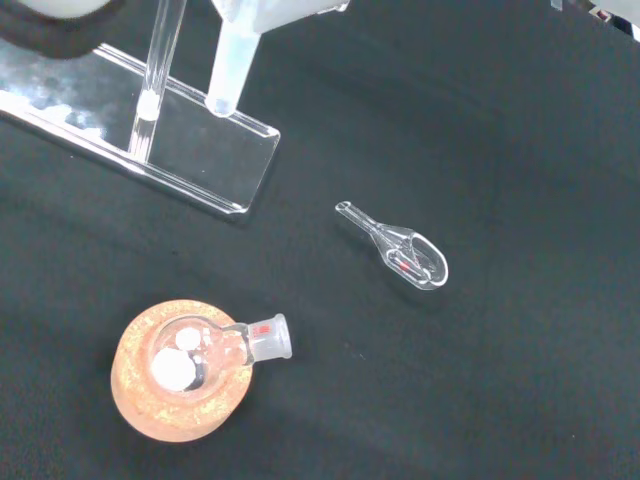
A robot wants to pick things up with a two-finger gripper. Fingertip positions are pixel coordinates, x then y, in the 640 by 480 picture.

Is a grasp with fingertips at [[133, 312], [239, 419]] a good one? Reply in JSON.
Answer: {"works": true}

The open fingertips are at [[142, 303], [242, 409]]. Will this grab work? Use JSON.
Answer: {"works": true}

